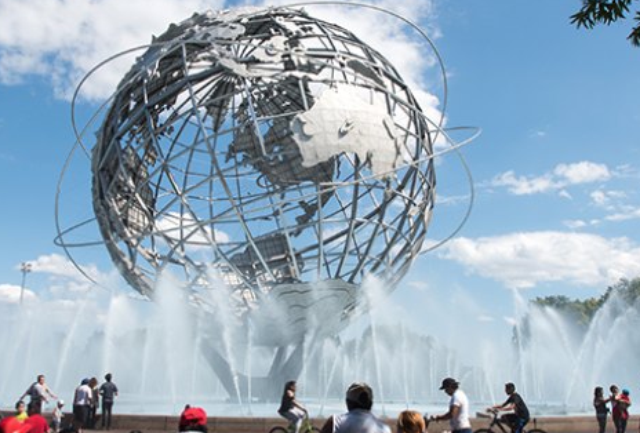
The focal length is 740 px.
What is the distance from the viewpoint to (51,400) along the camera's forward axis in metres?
15.3

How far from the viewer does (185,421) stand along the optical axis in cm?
478

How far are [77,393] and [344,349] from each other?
13034 mm

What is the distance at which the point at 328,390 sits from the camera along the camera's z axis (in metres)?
26.8

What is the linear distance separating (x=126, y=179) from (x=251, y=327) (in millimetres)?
6152

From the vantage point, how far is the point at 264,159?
23.0 meters

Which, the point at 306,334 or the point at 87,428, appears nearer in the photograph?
the point at 87,428

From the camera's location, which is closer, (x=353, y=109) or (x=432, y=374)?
(x=353, y=109)

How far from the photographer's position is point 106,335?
24210 mm

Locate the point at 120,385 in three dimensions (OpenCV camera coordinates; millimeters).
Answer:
(-7482, 6309, 27719)

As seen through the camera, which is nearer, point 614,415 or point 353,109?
point 614,415

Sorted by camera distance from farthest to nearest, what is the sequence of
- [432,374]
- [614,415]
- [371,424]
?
[432,374] → [614,415] → [371,424]

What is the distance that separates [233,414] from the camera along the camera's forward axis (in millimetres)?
20964

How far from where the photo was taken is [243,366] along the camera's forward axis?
78.3ft

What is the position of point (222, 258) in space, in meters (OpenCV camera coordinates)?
(-3.14, 1.34, 23.75)

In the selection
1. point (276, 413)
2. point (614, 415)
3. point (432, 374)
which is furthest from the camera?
point (432, 374)

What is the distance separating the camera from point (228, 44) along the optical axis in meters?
22.8

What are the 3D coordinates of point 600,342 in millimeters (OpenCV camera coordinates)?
(17123, 7712, 46399)

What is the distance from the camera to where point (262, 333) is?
23304mm

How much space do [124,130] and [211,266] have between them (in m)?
5.17

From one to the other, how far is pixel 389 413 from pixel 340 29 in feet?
40.7

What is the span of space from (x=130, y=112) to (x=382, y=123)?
8.03 m

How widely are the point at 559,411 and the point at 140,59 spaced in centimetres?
1902
